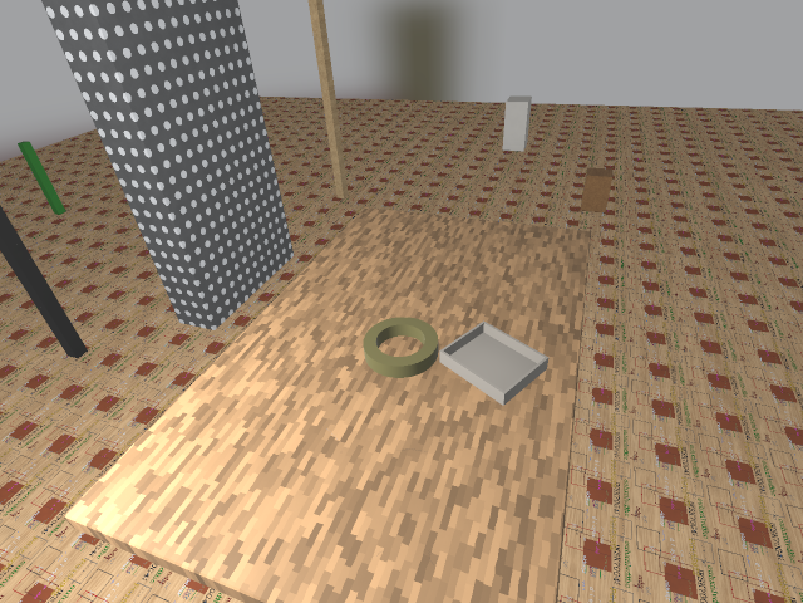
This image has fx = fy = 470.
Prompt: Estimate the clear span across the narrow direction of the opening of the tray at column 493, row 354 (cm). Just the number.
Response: 9.3

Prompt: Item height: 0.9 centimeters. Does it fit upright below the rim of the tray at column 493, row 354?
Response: yes

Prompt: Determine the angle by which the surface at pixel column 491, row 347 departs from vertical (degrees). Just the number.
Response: 90

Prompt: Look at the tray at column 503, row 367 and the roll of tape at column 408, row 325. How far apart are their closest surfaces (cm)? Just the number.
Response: 0.7

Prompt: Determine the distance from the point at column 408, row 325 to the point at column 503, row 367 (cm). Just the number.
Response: 16.3

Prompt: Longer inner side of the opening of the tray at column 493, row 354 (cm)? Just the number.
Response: 11.4

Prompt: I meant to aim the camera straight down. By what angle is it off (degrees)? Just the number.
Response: 54

